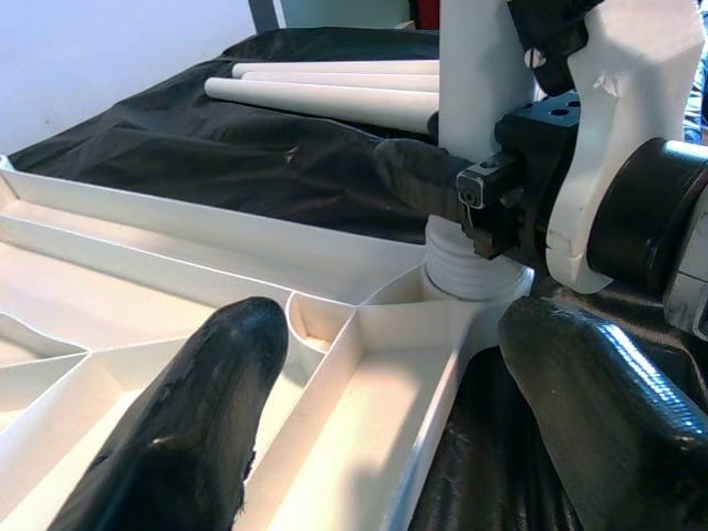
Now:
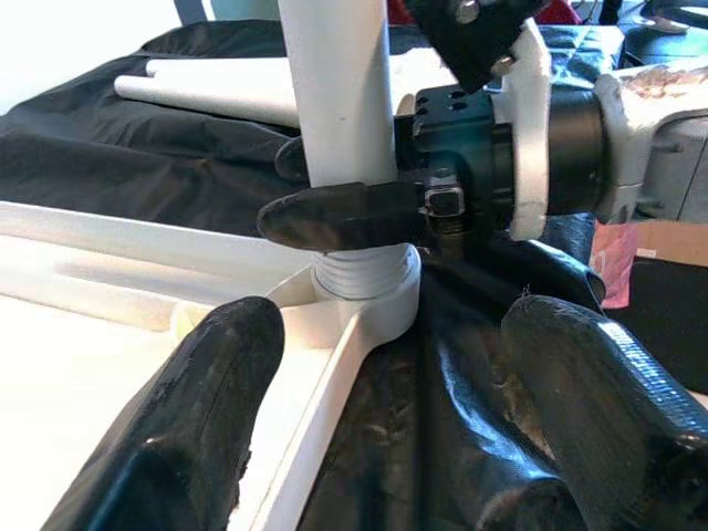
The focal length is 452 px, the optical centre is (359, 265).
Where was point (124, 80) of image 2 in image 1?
[213, 81]
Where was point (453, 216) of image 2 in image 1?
moved
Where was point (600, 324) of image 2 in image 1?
on the gripper
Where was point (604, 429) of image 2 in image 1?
on the gripper
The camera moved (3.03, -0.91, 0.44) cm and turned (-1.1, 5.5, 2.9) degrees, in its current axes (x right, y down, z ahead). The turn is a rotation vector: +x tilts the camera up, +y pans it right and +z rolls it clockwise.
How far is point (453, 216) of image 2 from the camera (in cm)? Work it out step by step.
Match in image 1: it moved, so can't triangulate
Depth by eye: about 16.7 cm
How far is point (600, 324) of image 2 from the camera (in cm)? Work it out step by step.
Match in image 1: it moves with the camera, so can't triangulate
Depth by eye: about 7.7 cm
